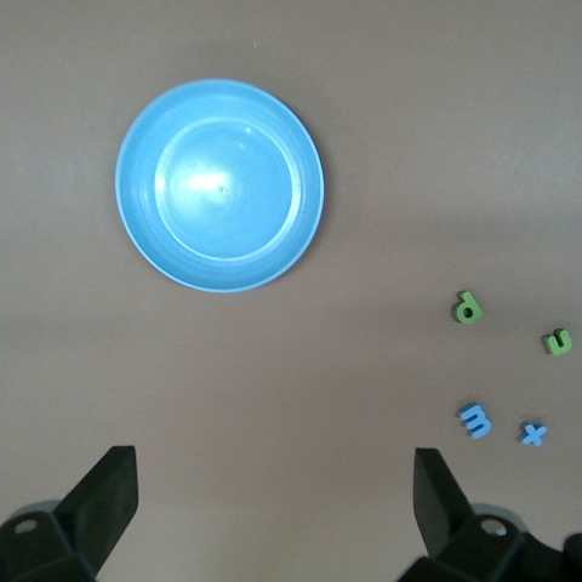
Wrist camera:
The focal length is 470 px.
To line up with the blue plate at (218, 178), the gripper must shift left.
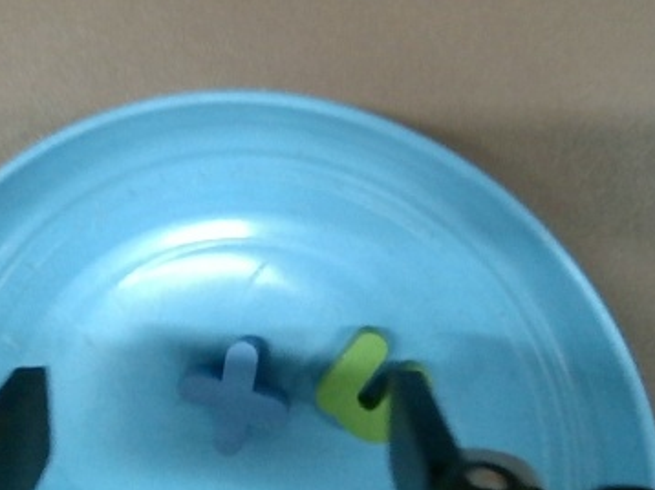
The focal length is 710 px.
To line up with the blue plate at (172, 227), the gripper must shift left.
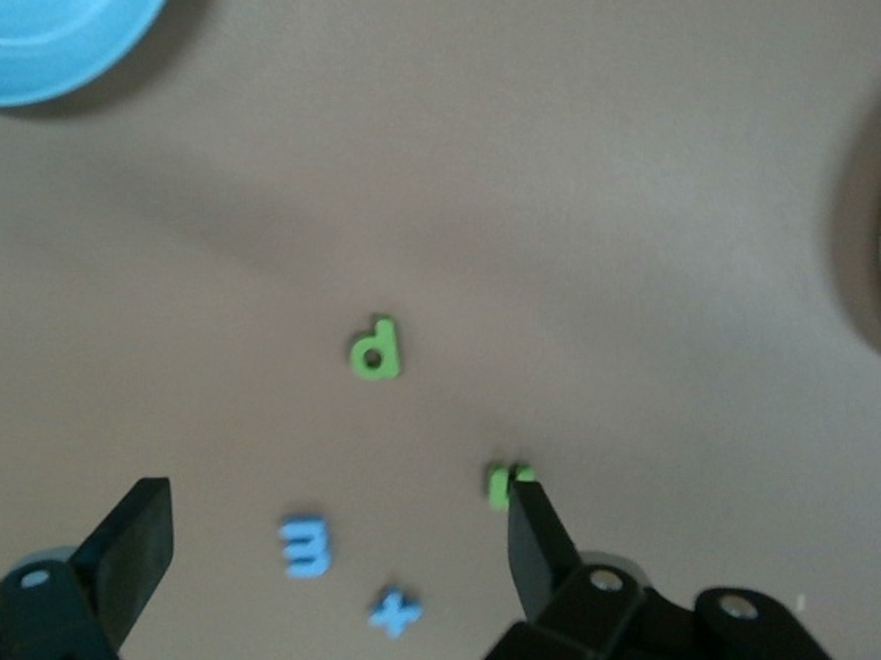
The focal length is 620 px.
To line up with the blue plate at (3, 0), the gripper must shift left.
